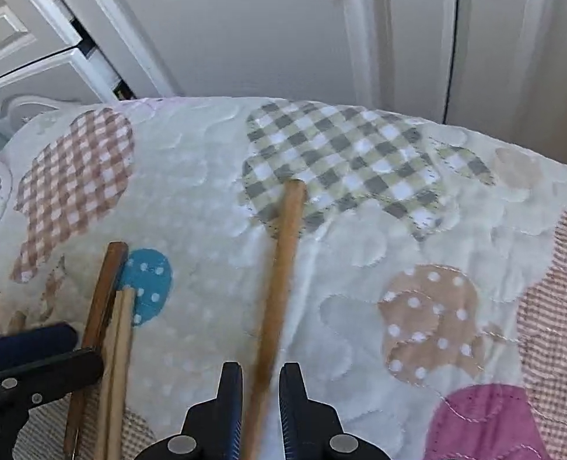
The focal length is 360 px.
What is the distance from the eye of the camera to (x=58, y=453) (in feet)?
0.43

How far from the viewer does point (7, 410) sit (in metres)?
0.09

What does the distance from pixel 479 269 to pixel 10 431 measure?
195 mm

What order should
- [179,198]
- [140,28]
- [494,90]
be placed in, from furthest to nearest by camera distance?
1. [140,28]
2. [494,90]
3. [179,198]

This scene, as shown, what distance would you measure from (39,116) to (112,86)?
0.21m

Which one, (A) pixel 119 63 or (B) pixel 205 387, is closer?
(B) pixel 205 387

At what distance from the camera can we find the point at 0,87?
1.558ft

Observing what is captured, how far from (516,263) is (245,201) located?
13.1cm

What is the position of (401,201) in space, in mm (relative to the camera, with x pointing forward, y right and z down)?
(159, 54, -14)

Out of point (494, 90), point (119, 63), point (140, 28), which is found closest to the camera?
point (494, 90)

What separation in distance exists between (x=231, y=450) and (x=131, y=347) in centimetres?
10.2

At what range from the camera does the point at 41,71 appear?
423 mm

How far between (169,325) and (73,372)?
51 millimetres

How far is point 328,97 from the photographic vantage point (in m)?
0.41

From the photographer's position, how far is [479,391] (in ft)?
0.38

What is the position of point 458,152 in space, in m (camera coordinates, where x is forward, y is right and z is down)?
(0.164, 0.088, -0.041)

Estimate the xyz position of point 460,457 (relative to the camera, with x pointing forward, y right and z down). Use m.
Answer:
(0.105, 0.070, 0.083)

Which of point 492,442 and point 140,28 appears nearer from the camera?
point 492,442

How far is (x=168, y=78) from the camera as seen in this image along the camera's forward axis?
45.5cm

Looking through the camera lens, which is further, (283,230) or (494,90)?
(494,90)

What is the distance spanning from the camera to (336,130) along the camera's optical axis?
0.18m

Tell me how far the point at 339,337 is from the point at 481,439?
0.07 m

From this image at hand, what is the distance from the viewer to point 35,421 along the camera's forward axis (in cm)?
14.2
